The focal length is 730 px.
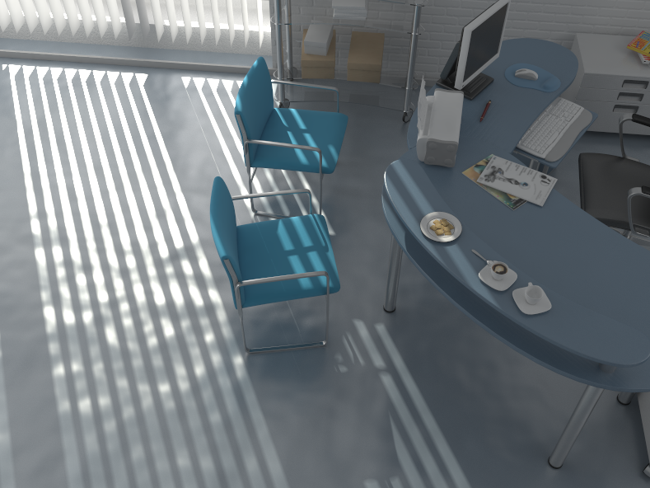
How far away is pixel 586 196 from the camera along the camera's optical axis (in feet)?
11.8

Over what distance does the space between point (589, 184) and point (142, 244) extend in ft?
7.72

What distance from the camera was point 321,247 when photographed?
342 centimetres

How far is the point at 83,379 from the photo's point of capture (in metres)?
3.40

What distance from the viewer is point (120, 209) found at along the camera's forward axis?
13.6ft

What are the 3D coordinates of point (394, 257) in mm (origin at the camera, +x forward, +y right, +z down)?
(3355, 318, 62)

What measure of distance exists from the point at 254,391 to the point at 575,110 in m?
2.07

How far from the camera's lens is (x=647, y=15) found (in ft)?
14.5

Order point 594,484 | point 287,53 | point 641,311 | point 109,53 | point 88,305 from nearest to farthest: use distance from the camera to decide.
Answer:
point 641,311, point 594,484, point 88,305, point 287,53, point 109,53

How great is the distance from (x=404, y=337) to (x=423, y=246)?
0.91 m

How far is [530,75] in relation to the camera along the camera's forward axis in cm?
369

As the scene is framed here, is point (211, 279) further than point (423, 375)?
Yes

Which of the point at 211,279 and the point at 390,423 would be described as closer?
the point at 390,423

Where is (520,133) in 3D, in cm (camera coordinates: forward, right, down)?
(342, 91, -52)

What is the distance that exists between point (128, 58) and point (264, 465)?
3133 millimetres

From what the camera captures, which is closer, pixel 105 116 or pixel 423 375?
pixel 423 375

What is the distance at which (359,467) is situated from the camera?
123 inches

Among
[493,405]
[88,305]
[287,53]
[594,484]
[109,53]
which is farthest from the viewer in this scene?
[109,53]

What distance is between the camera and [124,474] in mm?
3091

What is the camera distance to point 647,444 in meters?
3.12

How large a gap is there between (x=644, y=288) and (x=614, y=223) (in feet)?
2.50

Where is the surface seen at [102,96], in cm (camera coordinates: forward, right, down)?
(484, -148, -98)

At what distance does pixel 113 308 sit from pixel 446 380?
168 cm
